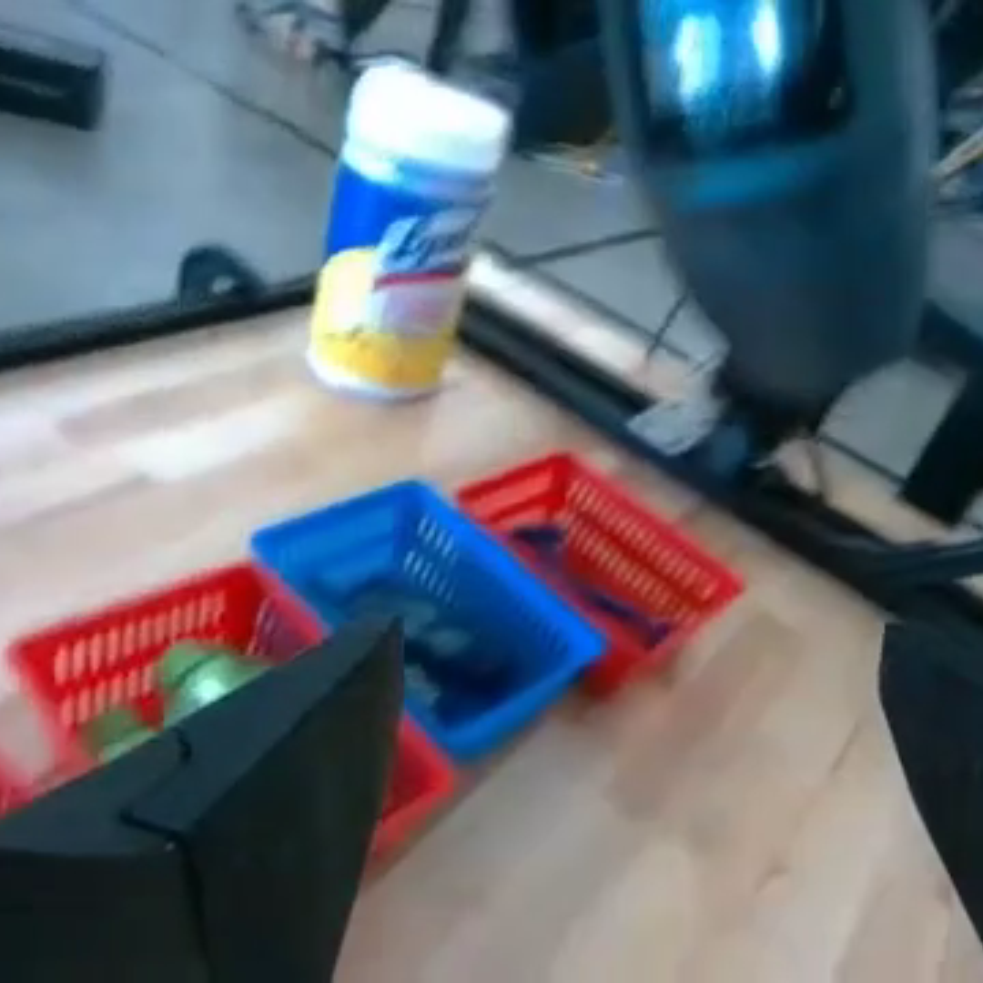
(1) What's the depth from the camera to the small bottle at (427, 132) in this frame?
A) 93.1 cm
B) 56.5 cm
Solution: B) 56.5 cm
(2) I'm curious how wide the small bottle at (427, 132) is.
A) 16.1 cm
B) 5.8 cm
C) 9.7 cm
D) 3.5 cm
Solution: C) 9.7 cm
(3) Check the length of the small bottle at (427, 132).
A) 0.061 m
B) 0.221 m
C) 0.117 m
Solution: B) 0.221 m
